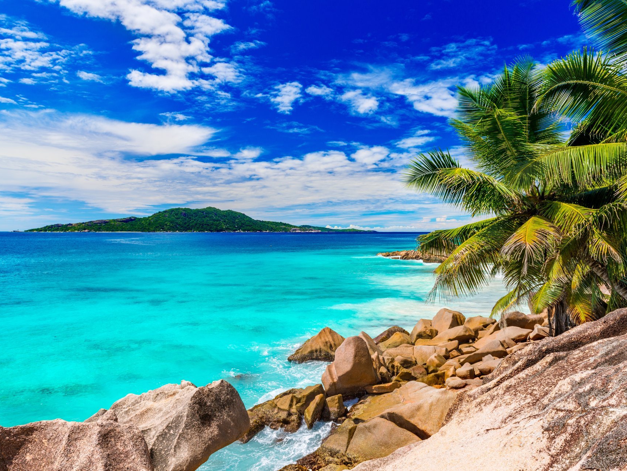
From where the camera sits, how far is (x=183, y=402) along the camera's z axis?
6614 mm

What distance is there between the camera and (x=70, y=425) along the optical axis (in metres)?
5.18

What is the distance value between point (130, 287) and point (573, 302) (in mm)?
35892

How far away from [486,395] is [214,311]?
894 inches

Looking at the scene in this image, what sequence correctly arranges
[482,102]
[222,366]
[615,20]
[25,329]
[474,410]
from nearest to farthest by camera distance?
1. [474,410]
2. [615,20]
3. [482,102]
4. [222,366]
5. [25,329]

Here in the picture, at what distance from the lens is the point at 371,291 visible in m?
31.2

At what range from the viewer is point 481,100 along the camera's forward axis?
409 inches

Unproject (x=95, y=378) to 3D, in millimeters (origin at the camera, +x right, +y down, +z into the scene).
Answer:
(-9084, 5964, 14537)

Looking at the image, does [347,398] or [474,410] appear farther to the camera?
[347,398]

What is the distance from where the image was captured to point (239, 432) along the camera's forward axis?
719cm

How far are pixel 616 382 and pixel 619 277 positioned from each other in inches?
266

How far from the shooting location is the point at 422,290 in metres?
30.7

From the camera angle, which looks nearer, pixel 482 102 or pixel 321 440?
pixel 321 440

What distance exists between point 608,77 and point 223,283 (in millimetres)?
34501

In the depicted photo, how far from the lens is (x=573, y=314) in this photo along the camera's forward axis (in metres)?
10.5

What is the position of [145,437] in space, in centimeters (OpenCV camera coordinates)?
(-303, 364, 626)

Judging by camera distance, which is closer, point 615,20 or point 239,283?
point 615,20

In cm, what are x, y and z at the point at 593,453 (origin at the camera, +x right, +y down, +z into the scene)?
(204, 158, 247)

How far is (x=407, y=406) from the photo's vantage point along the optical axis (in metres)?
7.92

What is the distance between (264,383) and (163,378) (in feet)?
15.4

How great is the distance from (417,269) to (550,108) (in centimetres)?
3843

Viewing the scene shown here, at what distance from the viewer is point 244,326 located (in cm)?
2118

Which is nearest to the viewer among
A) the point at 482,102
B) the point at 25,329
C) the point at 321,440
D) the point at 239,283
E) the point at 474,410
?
the point at 474,410
